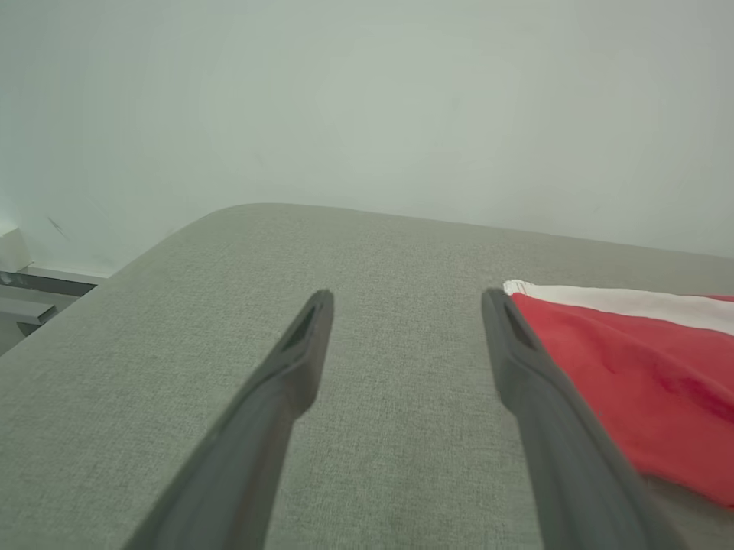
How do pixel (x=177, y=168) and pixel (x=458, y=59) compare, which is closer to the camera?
Pixel (x=458, y=59) is in front.

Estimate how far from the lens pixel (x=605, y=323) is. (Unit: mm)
Estimated at 260 millimeters.

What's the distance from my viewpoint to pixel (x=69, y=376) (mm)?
259 millimeters.

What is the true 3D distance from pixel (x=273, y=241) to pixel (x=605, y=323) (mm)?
It comes to 332 millimeters.

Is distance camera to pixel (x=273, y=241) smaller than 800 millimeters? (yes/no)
yes

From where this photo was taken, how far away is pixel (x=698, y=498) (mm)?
Around 179 millimeters.

